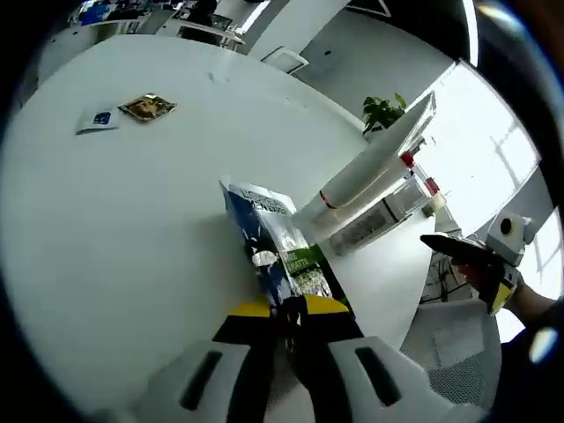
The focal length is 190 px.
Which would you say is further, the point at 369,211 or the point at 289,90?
the point at 289,90

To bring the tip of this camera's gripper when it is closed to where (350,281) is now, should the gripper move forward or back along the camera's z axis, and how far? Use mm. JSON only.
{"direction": "forward", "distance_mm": 70}

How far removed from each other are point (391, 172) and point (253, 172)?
6.13 inches

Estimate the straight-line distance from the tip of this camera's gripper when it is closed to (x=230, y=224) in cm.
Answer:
6.6

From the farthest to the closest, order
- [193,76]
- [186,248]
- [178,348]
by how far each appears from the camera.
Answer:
[193,76] > [186,248] > [178,348]

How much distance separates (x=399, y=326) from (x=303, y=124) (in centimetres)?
45.0

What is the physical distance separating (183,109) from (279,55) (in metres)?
1.02

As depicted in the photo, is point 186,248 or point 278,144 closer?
point 186,248

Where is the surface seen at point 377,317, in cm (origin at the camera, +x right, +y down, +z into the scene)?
(11.5, 13.4, 18.4)

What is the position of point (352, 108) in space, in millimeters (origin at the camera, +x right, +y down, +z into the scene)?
(982, -1504, 2333)

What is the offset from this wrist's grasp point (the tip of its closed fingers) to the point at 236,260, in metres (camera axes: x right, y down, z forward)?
(-0.035, -0.012, 0.013)

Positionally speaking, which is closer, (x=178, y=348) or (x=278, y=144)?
(x=178, y=348)

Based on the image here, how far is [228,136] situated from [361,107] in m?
2.71

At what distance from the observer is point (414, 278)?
0.31m

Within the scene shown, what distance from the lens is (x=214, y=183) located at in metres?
0.17

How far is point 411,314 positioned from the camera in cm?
23.0

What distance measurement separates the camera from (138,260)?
92 mm

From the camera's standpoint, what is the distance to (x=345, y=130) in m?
0.68

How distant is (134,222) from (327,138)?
0.45 meters

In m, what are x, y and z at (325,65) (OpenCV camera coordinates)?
(0.680, -2.467, 2.406)

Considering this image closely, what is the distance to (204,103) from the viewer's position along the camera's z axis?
9.33 inches

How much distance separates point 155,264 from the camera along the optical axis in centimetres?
9.9

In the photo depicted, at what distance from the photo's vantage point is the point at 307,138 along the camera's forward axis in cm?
36.2

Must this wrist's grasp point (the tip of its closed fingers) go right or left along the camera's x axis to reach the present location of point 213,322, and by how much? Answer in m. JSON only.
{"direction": "left", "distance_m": 0.045}

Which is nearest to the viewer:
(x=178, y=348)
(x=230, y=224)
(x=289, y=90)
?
(x=178, y=348)

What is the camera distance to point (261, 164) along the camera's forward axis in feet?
0.74

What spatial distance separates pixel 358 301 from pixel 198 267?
0.17m
